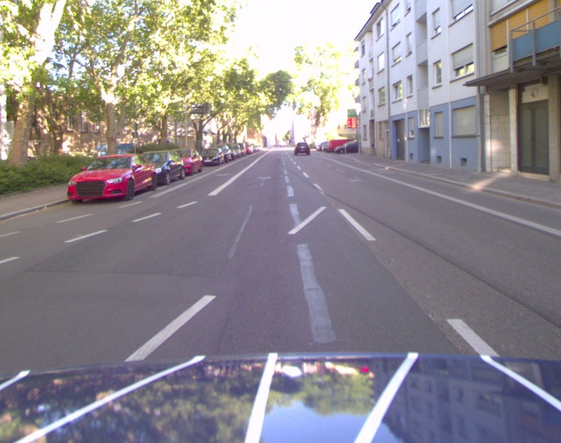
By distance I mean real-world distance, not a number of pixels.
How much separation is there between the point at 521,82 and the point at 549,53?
12.6 ft

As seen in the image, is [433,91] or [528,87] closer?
[528,87]

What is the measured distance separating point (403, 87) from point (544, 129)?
620 inches

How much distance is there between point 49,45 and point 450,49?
17.9m

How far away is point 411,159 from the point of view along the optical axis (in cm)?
2758

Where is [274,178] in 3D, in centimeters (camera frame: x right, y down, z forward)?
(-29, -210, 1915)

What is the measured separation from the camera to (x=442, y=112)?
21.5 meters

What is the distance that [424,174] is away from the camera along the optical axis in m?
19.4

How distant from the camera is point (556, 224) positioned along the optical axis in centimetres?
850

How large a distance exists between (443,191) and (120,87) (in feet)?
64.6

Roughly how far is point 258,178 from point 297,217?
1000 cm

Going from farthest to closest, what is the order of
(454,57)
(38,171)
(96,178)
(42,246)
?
1. (454,57)
2. (38,171)
3. (96,178)
4. (42,246)

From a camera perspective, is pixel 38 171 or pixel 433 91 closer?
pixel 38 171

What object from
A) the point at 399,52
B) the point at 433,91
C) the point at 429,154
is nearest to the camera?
the point at 433,91

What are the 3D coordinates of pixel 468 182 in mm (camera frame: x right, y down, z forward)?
(6968, -1537, 15399)

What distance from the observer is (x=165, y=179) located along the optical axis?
16759 mm

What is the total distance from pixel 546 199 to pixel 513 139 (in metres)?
5.14

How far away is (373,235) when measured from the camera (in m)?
7.59

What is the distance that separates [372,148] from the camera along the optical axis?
130 feet

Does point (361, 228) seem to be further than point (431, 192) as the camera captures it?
No

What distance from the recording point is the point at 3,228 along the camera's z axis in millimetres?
9673

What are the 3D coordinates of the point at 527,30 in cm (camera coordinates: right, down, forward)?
(863, -667, 1363)

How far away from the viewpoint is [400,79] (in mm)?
28295
